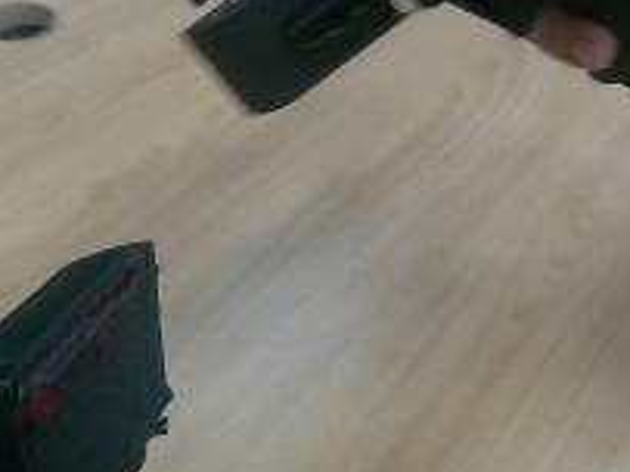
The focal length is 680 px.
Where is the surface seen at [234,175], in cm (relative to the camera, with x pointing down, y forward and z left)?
(-3.5, 39.5, 4.6)

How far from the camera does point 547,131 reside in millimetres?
442

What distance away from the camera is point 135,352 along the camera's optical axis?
0.089 m

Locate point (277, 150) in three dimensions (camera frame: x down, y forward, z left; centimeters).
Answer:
(-5.1, 41.3, 2.2)

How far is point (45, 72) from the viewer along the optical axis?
0.448m

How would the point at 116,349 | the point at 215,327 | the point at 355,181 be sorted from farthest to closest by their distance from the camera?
the point at 355,181 → the point at 215,327 → the point at 116,349

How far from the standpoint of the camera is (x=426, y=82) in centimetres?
47.0

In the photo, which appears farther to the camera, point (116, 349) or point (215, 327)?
point (215, 327)

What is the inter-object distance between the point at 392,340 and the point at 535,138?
19.2cm

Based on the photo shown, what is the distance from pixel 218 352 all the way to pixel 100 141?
0.165 m

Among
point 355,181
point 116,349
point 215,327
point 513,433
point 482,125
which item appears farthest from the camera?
point 482,125

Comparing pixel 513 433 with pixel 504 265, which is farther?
pixel 504 265

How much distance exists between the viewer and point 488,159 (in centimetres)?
42.0

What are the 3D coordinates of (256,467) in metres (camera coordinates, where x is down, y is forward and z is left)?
(0.096, 0.279, 0.024)

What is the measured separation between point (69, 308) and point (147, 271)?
0.016 meters

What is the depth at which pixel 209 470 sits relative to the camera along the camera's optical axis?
27.6 centimetres

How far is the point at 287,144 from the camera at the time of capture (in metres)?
0.416

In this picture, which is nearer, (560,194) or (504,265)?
(504,265)

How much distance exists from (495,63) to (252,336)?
0.291 metres

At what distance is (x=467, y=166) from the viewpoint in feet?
1.361

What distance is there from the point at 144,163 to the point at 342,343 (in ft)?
0.537

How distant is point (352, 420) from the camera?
0.296 m

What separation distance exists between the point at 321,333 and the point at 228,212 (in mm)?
93
